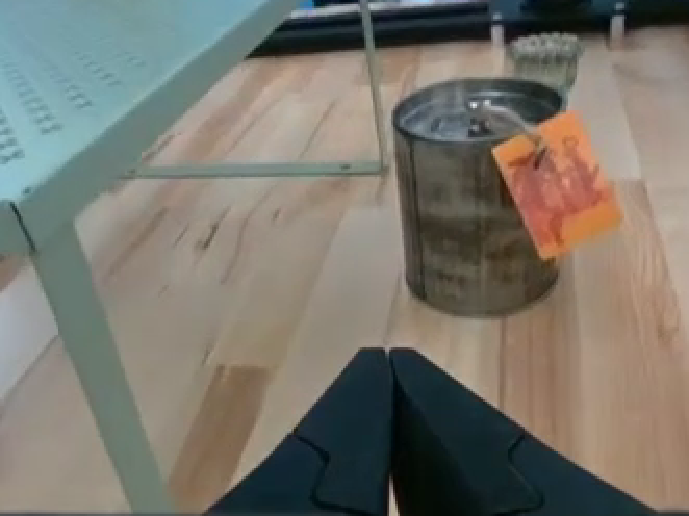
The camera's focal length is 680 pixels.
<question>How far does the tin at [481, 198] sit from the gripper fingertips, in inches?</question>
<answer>7.3 inches</answer>
